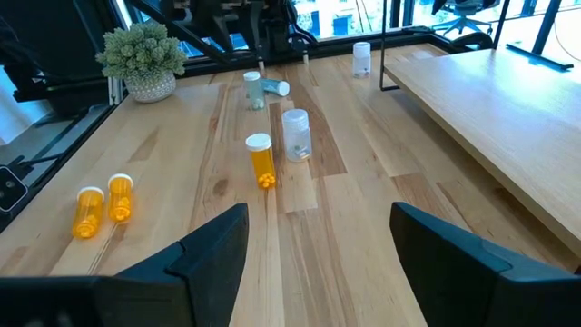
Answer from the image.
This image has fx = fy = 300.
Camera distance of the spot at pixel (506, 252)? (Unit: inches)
2.6 in.
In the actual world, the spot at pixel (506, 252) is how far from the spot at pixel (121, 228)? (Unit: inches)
13.7 in.
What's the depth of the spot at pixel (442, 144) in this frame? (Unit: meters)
0.380 m.
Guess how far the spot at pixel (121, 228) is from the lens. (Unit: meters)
0.317 m.
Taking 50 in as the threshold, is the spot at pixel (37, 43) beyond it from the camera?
No.
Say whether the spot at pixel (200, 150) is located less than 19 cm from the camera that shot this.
No.
